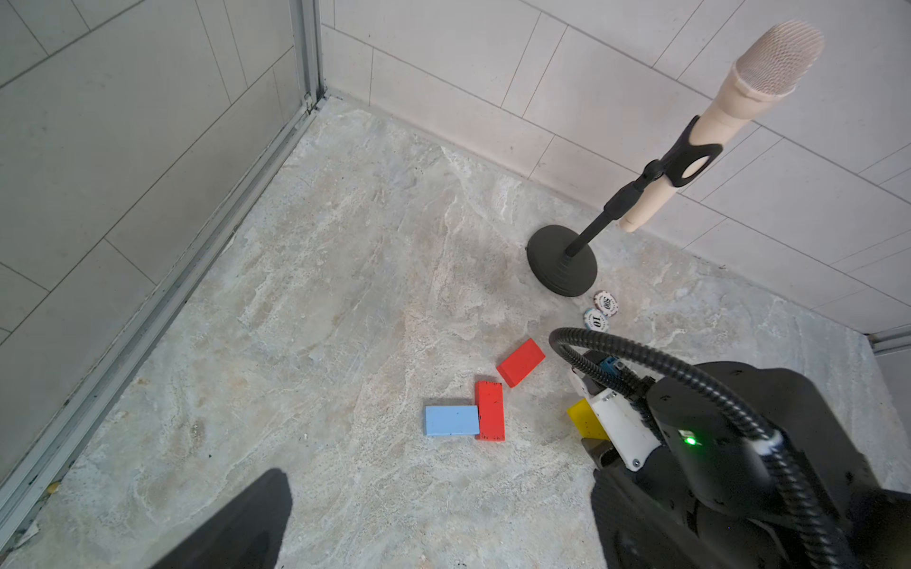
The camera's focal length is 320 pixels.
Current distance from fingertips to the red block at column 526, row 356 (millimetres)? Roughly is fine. Approx. 311 millimeters.
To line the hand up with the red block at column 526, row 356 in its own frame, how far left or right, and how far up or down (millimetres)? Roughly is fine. Right: 103 millimeters; down: 148 millimeters.
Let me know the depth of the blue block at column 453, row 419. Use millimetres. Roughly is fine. Approx. 336 millimeters.
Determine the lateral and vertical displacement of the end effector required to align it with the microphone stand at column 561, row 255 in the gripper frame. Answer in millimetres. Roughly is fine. Right: 176 millimeters; down: 71 millimeters.
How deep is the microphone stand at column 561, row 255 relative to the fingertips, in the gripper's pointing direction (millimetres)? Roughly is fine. Approx. 381 millimeters.
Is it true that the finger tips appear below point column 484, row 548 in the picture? No.
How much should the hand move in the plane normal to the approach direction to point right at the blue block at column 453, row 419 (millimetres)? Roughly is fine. Right: 12 millimeters; down: 171 millimeters.
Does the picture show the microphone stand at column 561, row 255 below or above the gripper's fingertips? Above.
